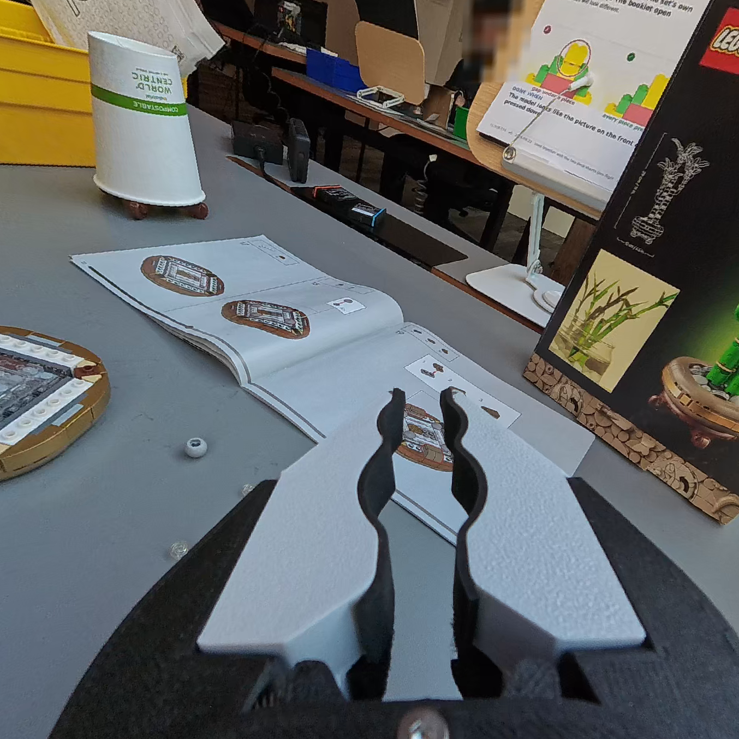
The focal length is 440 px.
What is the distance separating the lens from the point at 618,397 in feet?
1.011

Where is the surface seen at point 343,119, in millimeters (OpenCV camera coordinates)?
(-78, -1126, 2247)

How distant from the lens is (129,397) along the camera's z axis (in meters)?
0.266

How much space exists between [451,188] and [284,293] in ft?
6.022

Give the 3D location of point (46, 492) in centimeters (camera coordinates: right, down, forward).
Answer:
(-13.6, 5.5, 20.7)

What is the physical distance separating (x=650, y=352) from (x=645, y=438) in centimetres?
6.3

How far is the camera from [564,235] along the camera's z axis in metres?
3.824

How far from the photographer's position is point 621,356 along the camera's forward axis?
0.304 meters

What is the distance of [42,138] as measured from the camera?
508 millimetres

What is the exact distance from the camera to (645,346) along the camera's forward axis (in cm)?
29.0

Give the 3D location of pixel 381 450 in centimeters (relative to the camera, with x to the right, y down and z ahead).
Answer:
(0.4, 2.0, 10.3)

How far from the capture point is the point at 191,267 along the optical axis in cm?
41.2

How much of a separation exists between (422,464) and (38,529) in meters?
0.180

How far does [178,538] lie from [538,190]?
1.435 ft

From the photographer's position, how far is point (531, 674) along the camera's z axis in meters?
0.051

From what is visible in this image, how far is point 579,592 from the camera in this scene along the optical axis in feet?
0.203
